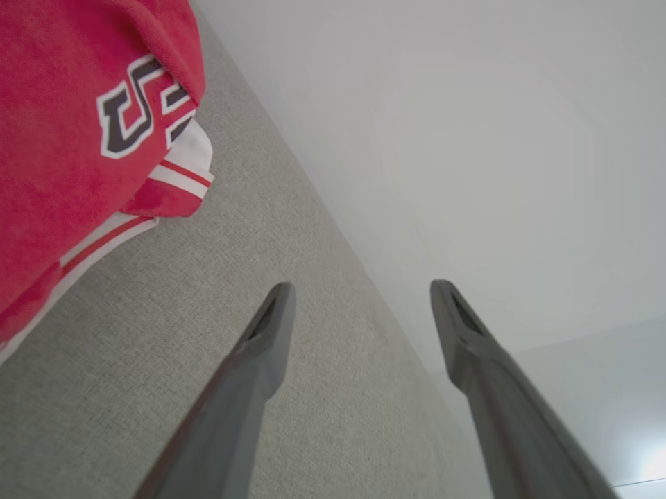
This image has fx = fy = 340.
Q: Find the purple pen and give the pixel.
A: I can't spot any purple pen.
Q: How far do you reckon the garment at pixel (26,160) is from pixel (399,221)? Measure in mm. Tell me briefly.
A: As the crow flies, the garment at pixel (26,160) to pixel (399,221) is 557 mm.
